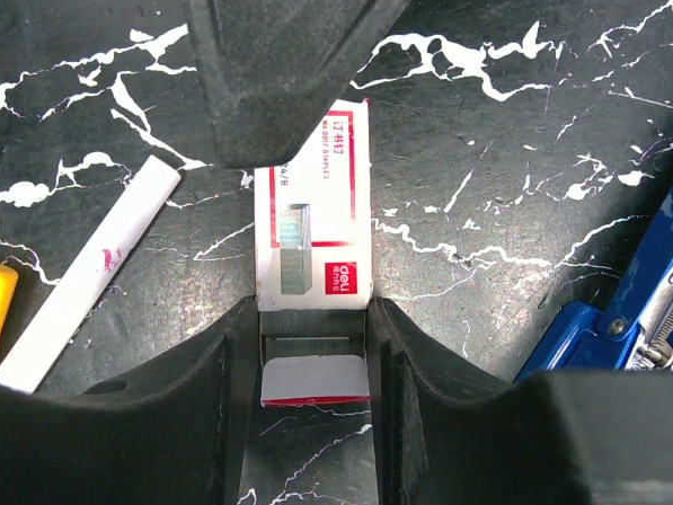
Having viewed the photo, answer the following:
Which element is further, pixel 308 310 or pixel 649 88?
pixel 649 88

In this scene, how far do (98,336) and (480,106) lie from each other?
0.513ft

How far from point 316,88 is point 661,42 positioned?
0.550 ft

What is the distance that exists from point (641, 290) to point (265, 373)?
0.123 metres

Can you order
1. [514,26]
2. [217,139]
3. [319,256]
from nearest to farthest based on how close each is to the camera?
[217,139] → [319,256] → [514,26]

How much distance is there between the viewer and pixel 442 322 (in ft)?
0.516

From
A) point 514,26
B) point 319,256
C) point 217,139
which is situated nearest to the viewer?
point 217,139

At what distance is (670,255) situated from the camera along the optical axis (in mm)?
138

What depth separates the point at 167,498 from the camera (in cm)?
6.4

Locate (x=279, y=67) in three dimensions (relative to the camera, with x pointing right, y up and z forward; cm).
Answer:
(-0.8, 2.7, 6.4)

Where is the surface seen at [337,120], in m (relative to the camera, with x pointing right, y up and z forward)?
(0.000, 0.041, 0.139)

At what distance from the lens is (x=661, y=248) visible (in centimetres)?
14.2

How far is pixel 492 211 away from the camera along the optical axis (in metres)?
0.159

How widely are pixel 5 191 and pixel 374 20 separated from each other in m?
0.147

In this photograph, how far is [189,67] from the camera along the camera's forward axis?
15.4cm

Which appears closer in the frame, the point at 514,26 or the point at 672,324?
the point at 672,324

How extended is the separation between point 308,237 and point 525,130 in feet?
0.295

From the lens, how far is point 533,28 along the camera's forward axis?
0.528ft

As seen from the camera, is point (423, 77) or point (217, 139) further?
point (423, 77)

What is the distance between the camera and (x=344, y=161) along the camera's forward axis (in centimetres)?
14.0

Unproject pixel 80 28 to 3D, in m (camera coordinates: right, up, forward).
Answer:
(-0.088, 0.077, 0.152)

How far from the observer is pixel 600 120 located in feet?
0.531

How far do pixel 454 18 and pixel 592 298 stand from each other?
0.114 meters
